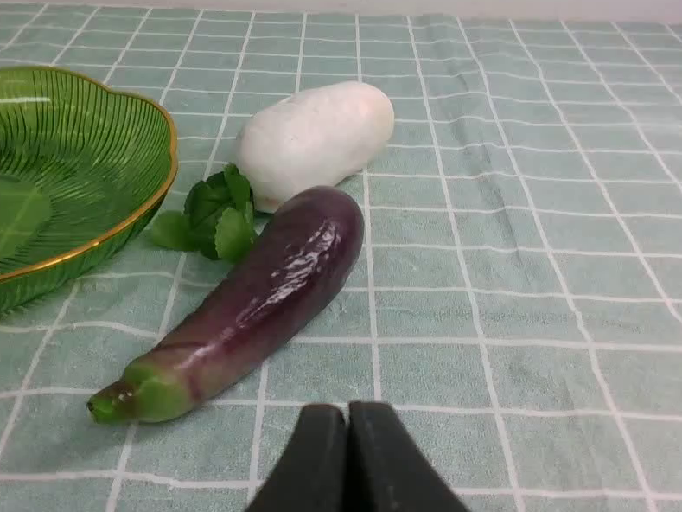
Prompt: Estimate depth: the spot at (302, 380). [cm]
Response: About 33.1 centimetres

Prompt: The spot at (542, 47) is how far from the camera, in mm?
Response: About 678 millimetres

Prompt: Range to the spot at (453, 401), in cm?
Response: About 32.5 centimetres

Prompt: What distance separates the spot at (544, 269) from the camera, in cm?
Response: About 40.6 centimetres

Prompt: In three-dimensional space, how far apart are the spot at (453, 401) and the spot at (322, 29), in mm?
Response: About 460 millimetres

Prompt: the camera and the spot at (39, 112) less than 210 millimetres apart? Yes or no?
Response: No

